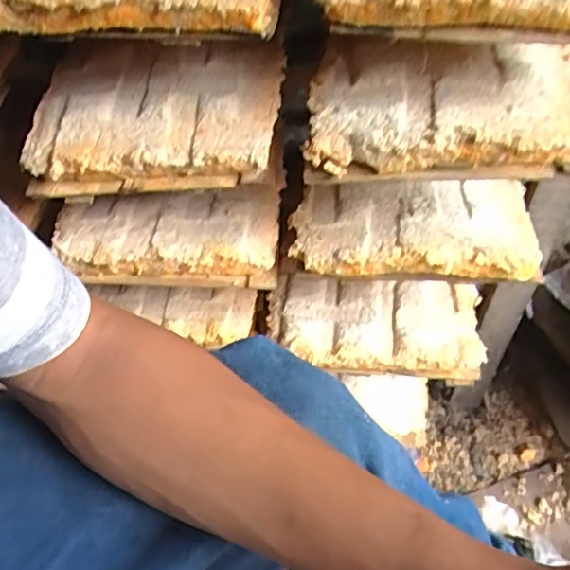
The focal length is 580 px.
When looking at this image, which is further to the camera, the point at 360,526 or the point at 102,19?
the point at 102,19

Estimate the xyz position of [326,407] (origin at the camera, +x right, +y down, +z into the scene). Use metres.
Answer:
(0.024, 0.072, 0.339)

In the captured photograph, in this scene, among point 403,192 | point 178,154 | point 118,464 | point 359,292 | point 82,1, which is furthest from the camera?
point 359,292

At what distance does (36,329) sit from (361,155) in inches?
11.39

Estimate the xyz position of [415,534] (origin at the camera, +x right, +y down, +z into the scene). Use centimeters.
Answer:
(5.3, 10.2, 23.6)

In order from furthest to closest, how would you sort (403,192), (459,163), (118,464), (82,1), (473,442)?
1. (473,442)
2. (403,192)
3. (459,163)
4. (82,1)
5. (118,464)

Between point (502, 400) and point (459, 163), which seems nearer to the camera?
point (459, 163)

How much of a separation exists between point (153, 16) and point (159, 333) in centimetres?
24.5

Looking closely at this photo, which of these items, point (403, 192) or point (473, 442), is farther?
point (473, 442)

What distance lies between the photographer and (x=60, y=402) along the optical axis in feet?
0.95

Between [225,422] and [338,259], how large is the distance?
0.951ft

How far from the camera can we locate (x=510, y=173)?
462 millimetres

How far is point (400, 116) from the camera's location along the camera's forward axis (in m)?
0.48

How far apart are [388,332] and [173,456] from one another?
1.319 ft

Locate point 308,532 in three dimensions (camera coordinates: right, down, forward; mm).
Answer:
(10, 108, 250)

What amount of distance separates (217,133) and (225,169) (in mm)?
36

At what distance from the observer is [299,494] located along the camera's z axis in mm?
254

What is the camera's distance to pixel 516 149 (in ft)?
1.42

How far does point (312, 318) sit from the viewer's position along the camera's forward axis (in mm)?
667

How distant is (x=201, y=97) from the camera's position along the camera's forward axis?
524 mm

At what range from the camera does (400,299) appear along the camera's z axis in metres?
0.67

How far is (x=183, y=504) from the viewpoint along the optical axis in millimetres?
272

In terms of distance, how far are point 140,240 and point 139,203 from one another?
5.2 centimetres
